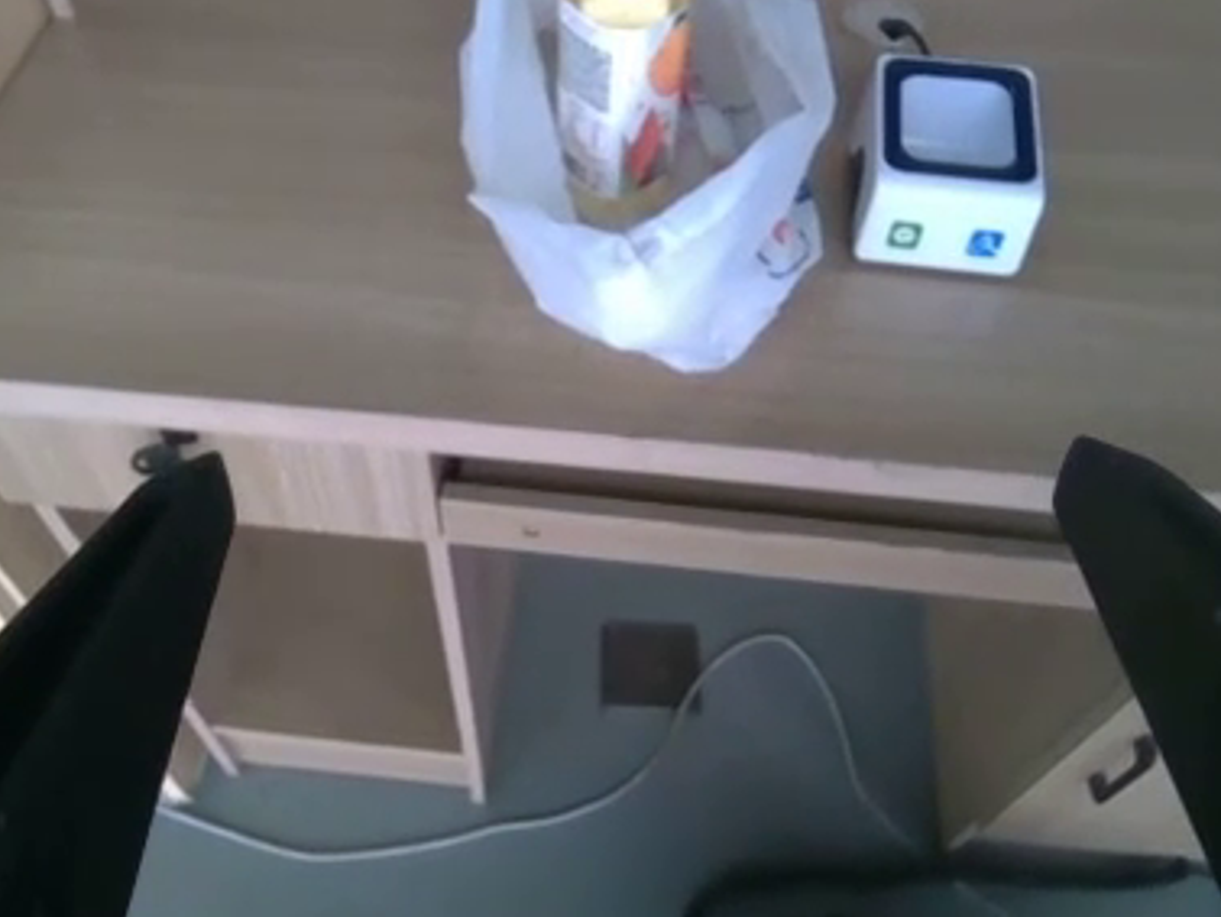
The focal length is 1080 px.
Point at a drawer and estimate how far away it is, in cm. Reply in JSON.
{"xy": [341, 490], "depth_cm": 62.0}
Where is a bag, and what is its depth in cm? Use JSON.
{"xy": [675, 286], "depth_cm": 46.1}
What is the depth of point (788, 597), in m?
1.248
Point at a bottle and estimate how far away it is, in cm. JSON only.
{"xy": [623, 37], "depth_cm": 52.3}
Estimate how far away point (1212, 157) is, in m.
0.647
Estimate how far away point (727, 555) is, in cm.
63.3
